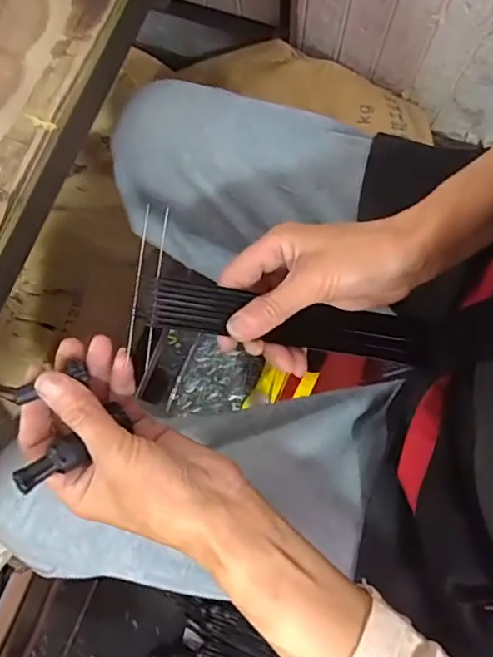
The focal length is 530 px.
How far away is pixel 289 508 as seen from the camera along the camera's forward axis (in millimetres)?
415

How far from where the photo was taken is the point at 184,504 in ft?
0.897

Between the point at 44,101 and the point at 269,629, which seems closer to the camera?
the point at 269,629

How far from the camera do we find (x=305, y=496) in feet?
1.374

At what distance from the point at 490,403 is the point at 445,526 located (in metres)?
0.135

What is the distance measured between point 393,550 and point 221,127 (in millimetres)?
363

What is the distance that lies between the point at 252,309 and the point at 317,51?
87.0 cm

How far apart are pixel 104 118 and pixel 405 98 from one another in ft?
1.984

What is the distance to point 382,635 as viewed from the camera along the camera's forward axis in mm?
307

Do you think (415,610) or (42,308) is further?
(42,308)

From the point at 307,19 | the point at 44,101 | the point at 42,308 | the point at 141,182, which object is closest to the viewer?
the point at 44,101

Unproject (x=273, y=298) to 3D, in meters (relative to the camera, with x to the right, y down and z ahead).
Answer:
(0.016, -0.018, 0.318)

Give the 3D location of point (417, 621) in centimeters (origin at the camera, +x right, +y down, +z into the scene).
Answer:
(12.2, 20.9, 39.7)

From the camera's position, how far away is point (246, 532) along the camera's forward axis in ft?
0.931

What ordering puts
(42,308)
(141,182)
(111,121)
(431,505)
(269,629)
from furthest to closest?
1. (42,308)
2. (111,121)
3. (141,182)
4. (431,505)
5. (269,629)

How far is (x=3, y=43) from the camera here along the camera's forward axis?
387 mm

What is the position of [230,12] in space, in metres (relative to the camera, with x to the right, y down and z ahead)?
(-0.032, -0.601, 0.970)

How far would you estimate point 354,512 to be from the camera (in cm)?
42.1

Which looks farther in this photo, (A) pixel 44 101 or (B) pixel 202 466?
(A) pixel 44 101

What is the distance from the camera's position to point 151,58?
1.000 metres

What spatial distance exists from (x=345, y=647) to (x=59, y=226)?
0.955 m

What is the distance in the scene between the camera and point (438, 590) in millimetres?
395

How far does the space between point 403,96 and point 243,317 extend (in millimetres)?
902
